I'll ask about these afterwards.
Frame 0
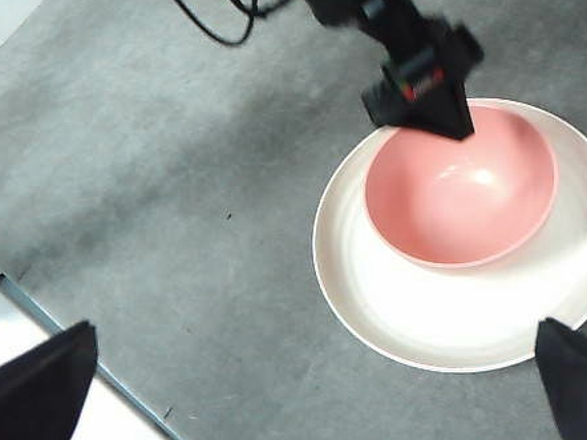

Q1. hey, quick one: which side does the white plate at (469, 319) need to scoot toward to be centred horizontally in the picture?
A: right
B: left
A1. B

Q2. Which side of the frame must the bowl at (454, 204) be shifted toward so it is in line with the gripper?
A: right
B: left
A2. B

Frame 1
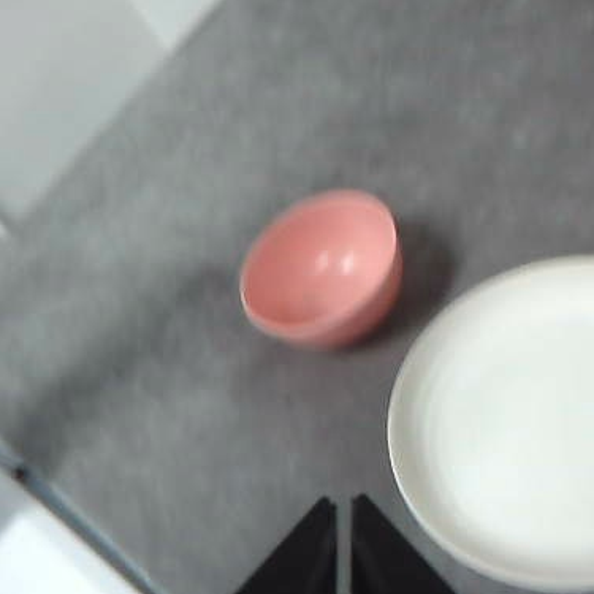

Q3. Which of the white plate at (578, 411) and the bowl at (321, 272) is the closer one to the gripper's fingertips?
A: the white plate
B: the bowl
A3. A

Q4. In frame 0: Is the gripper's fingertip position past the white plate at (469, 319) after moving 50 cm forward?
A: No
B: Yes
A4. B

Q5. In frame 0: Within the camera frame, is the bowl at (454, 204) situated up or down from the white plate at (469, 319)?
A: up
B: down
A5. A

